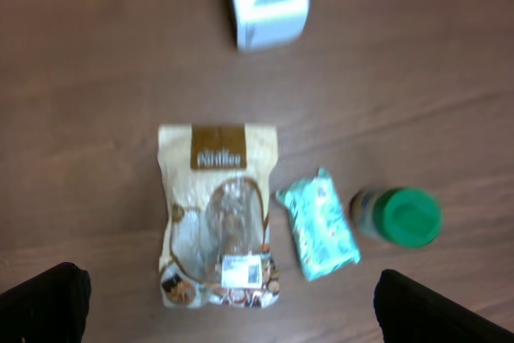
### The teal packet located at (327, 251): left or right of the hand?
right

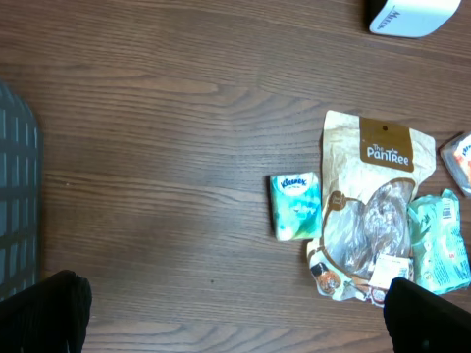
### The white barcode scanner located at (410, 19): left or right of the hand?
right

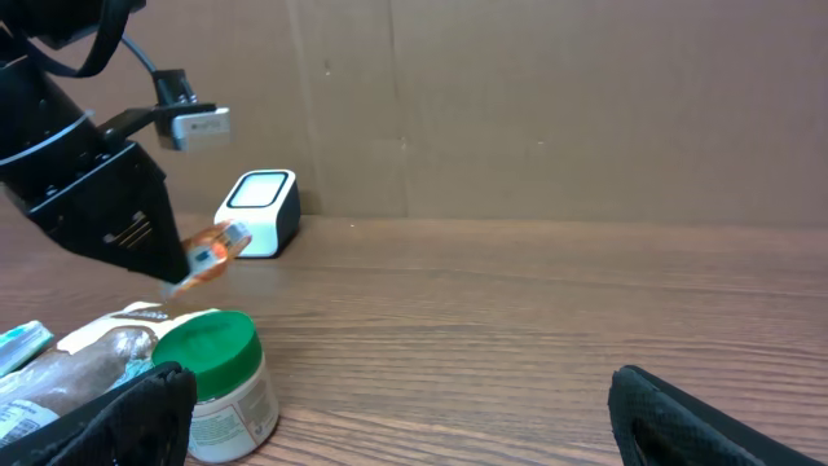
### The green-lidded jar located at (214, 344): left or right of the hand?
left

